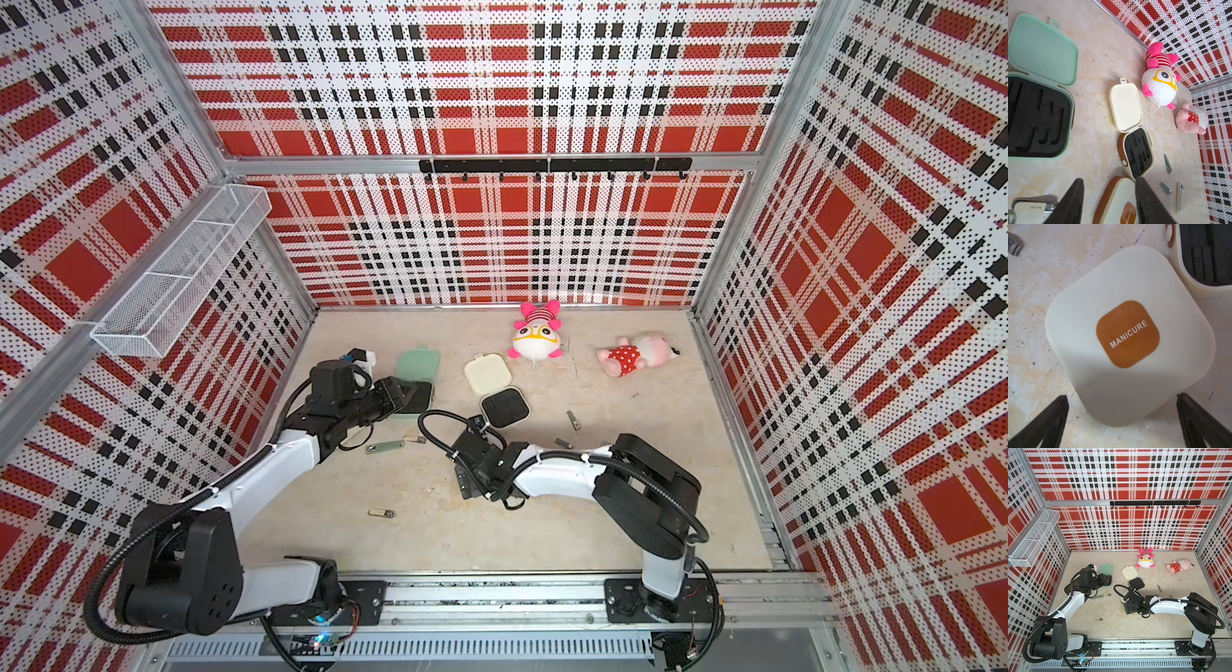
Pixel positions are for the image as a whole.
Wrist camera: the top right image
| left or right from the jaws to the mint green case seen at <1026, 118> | left |
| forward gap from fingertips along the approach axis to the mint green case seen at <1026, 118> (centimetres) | 9 |
